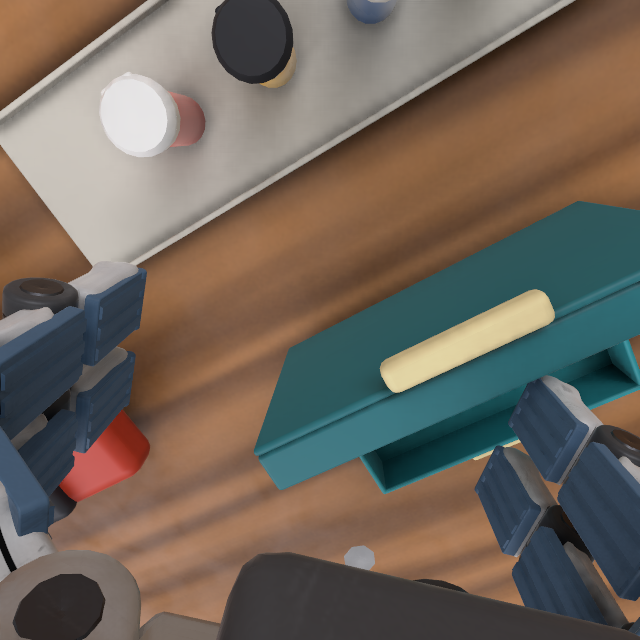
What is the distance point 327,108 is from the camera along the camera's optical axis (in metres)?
0.214

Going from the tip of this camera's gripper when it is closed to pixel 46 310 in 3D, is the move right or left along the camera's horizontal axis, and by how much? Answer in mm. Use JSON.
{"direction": "left", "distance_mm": 59}

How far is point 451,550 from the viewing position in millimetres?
319

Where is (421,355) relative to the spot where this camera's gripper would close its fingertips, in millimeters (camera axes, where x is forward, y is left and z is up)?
(-19, -27, 12)

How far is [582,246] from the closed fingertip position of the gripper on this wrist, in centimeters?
10.0

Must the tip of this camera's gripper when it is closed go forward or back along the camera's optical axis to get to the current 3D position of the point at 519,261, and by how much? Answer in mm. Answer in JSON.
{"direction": "forward", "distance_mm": 27}

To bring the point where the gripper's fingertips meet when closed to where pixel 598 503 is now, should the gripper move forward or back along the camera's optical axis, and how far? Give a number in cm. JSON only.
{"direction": "back", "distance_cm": 4.4}

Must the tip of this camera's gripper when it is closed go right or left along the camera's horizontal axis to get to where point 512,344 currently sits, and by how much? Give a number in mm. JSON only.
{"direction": "right", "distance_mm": 54}

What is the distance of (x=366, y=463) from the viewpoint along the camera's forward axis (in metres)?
0.260

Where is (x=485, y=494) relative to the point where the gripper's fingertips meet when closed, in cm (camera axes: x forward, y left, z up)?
(0.3, -5.3, -3.5)

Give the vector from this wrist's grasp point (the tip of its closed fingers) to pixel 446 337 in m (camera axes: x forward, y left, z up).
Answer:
(-0.020, -0.034, 0.017)

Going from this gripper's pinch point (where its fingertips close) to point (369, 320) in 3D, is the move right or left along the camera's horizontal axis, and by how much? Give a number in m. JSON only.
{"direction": "right", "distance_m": 0.021}

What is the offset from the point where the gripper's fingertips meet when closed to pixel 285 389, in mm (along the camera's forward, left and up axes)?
(36, 15, -6)

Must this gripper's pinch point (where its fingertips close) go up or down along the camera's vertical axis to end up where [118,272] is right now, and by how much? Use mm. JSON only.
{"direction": "up", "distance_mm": 34}

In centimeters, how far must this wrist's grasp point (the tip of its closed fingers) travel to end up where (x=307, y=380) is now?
3.3

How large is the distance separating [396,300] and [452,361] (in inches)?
3.33

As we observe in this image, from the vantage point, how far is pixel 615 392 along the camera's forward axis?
0.241 m

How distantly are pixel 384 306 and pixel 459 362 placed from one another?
0.086 metres

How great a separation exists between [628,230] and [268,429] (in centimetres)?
13.5

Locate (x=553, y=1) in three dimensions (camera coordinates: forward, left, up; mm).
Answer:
(196, -99, 135)
